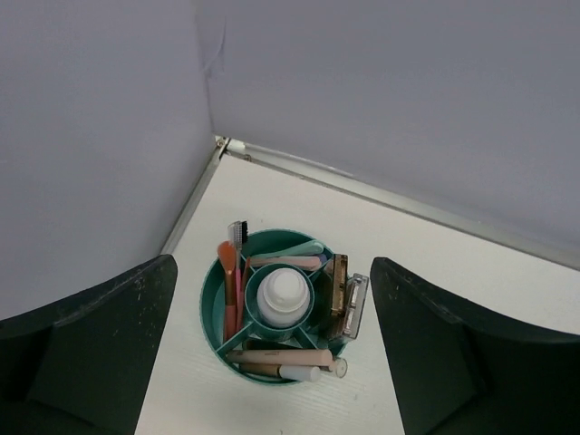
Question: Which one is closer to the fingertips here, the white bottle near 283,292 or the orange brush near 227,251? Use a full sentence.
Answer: If you compare the white bottle near 283,292 and the orange brush near 227,251, the one nearest the gripper jaws is the white bottle.

